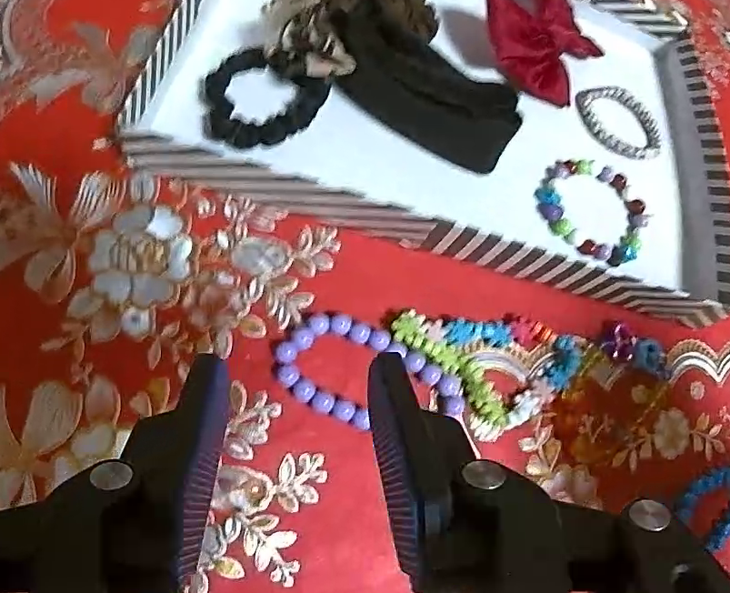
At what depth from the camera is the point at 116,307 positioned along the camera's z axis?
0.747 feet

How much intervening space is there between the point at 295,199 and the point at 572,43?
0.224 metres

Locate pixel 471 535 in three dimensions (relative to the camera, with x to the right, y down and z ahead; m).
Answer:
(0.016, 0.036, 0.078)

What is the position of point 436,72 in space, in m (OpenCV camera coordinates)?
(0.037, -0.109, 0.259)

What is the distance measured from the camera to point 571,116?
320 millimetres

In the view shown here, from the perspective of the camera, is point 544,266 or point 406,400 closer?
point 406,400

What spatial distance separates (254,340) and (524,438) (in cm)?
13.2

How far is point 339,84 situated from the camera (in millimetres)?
283

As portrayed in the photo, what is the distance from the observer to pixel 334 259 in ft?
0.846

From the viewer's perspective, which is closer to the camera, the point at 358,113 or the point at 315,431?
the point at 315,431

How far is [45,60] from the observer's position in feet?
0.849

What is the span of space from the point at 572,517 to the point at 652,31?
399 mm

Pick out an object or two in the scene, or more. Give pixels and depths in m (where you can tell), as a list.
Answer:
- black scrunchie [255,94]: 0.276 m
- striped tray [165,42]: 0.238 m
- silver bracelet [617,124]
- red bow [535,37]: 0.311 m
- purple bead bracelet [319,370]
- multicolour bead bracelet [590,212]

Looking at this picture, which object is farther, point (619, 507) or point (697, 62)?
point (697, 62)

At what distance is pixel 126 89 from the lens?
0.864 feet

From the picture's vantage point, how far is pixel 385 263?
26.3 centimetres

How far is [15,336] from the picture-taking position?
0.695ft

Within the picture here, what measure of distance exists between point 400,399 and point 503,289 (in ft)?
0.586
